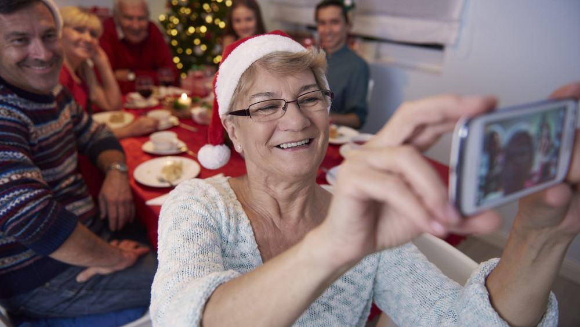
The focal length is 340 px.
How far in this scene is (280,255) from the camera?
0.54 meters

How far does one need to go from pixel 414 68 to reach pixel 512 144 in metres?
3.28

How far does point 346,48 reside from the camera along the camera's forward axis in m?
3.00

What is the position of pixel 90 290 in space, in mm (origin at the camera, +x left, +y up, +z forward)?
(778, -493, 1329)

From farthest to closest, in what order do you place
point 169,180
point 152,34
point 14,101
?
point 152,34 > point 169,180 > point 14,101

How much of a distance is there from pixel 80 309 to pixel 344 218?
1.31m

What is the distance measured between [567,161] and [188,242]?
663 mm

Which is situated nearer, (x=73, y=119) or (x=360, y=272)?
(x=360, y=272)

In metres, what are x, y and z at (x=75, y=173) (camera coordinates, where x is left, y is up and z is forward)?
(0.99, -0.05, 1.57)

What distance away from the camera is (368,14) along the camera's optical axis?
3547 millimetres

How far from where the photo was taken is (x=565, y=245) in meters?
0.63

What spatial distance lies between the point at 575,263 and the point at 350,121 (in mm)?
1955

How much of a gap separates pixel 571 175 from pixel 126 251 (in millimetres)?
1483

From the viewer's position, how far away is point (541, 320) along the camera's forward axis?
0.72m

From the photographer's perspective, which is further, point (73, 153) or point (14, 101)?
point (73, 153)

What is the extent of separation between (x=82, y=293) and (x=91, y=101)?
1.85 meters

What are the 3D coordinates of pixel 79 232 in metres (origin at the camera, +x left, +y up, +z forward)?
(0.75, -0.25, 1.21)

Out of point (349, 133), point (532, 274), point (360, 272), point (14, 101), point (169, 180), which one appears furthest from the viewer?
point (349, 133)

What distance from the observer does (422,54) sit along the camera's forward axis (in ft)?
11.0

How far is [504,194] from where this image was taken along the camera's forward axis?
0.40m

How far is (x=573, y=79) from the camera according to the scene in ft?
7.79

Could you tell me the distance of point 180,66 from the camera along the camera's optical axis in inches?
192

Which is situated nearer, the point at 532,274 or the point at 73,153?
the point at 532,274
